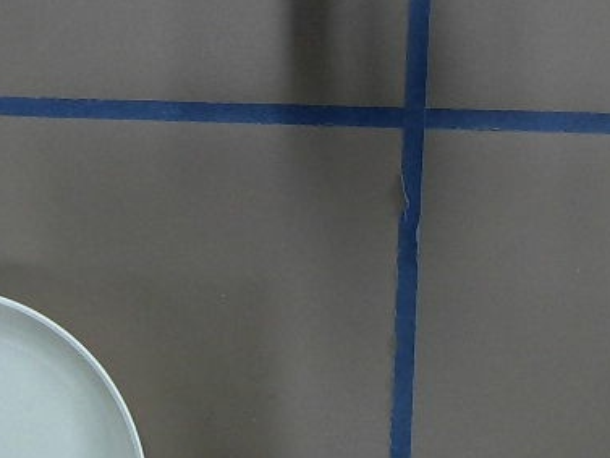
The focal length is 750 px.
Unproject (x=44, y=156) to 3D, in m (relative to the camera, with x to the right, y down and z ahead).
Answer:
(-0.133, -0.037, 0.375)

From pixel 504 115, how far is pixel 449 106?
26 mm

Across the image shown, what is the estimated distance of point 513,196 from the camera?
0.366m

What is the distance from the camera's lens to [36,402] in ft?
1.233

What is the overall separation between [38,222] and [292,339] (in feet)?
0.468

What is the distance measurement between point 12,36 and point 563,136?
280 millimetres

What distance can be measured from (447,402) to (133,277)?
6.53 inches

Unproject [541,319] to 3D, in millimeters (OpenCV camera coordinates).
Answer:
(112, 43, 367)

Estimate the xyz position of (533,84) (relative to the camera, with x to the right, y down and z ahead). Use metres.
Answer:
(0.109, -0.069, 0.364)

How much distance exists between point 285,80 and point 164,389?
6.56 inches

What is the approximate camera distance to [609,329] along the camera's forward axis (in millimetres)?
366

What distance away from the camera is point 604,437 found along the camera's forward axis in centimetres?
36.8

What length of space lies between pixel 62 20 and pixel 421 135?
19.1 centimetres

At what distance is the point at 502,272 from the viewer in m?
0.367

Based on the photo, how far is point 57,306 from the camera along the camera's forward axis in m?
0.378

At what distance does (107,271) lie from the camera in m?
0.376

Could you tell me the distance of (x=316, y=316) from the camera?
0.371 meters

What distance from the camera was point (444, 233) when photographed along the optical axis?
368 mm
